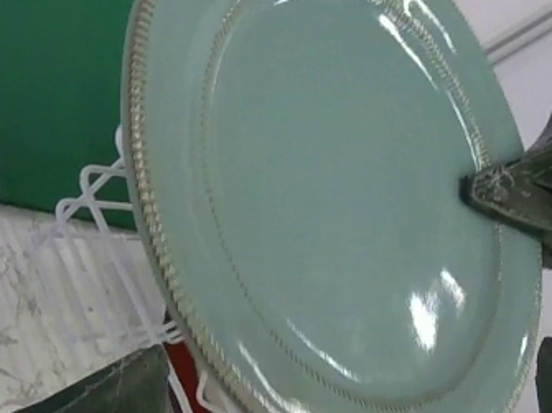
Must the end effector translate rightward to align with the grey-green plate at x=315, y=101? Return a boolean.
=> False
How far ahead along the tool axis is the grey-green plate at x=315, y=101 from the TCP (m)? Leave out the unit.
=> 0.117
